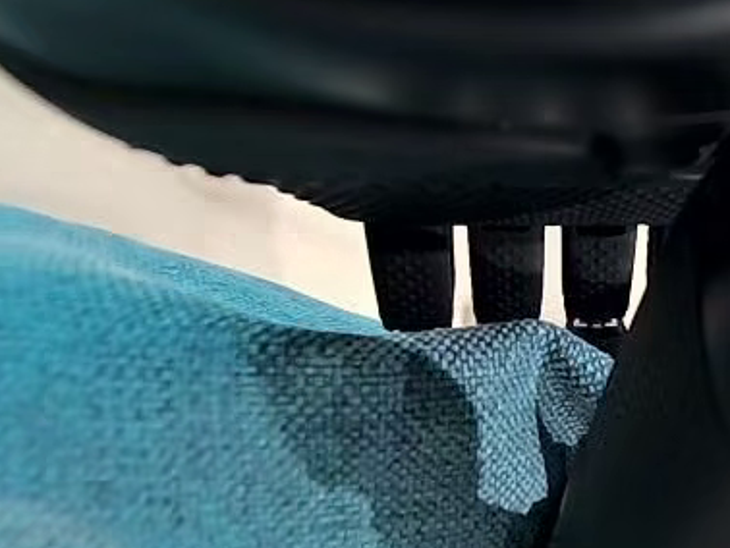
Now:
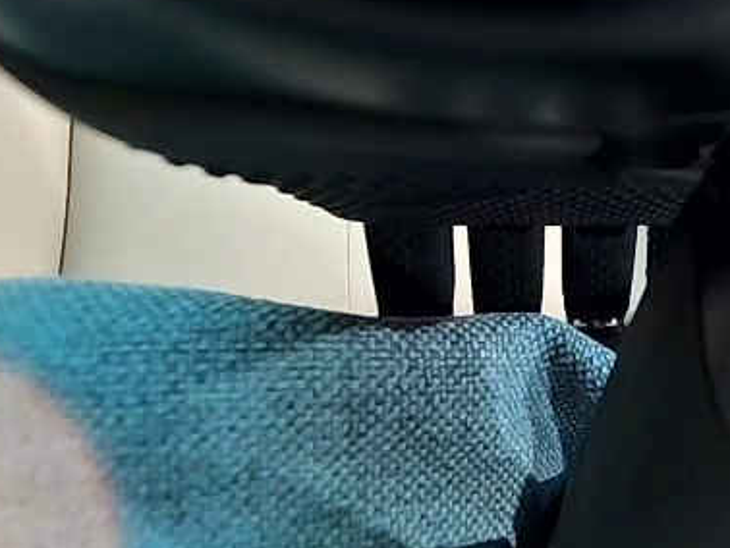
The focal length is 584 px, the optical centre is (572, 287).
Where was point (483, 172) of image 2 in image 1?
on the gripper
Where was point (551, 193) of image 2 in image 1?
on the gripper
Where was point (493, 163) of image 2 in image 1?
on the gripper
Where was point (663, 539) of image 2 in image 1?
on the gripper
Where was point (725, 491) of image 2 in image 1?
on the gripper
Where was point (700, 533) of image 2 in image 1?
on the gripper
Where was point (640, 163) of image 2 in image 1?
on the gripper
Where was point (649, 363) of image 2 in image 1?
on the gripper
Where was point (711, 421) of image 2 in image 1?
on the gripper
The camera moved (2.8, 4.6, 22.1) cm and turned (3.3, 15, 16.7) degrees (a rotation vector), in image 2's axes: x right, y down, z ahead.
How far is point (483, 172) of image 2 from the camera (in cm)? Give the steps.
Match in image 1: it moves with the camera, so can't triangulate
Depth ≈ 7.0 cm
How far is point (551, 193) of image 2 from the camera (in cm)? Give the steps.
Match in image 1: it moves with the camera, so can't triangulate
Depth ≈ 8.6 cm
